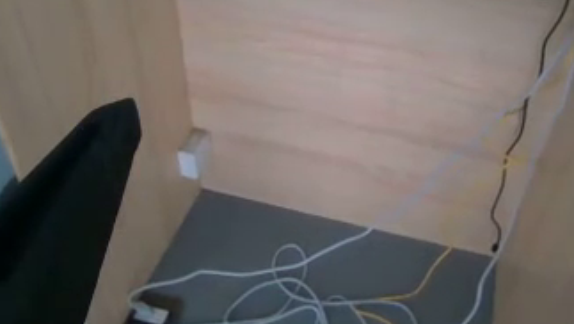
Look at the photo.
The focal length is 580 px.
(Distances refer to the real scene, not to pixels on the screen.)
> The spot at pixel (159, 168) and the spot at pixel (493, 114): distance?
64.8 cm.
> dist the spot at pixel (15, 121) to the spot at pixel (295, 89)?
51.5 cm.
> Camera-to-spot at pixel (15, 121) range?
76.5 cm.
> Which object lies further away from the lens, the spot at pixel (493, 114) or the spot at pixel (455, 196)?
The spot at pixel (455, 196).
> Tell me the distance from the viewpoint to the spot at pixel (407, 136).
111.7 cm.
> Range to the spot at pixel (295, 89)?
111.8 cm.
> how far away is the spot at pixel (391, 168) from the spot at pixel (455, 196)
14.7 cm.
